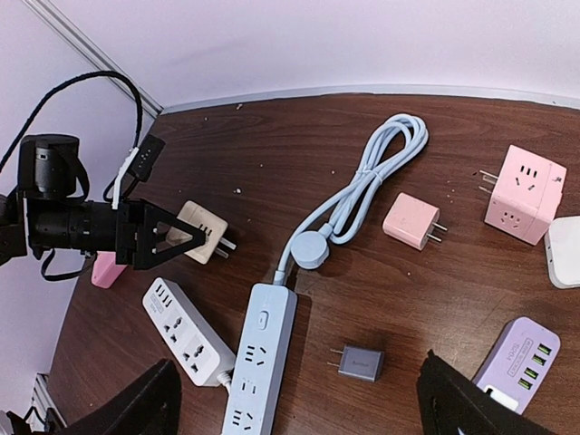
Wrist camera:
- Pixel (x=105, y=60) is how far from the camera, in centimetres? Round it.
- 55 centimetres
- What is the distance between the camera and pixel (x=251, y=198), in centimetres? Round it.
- 41 centimetres
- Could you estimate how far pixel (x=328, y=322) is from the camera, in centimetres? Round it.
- 29 centimetres
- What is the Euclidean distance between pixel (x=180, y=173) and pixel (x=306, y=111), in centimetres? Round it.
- 24 centimetres
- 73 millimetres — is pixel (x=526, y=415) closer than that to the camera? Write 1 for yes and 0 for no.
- 0
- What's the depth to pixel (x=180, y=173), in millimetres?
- 508 millimetres
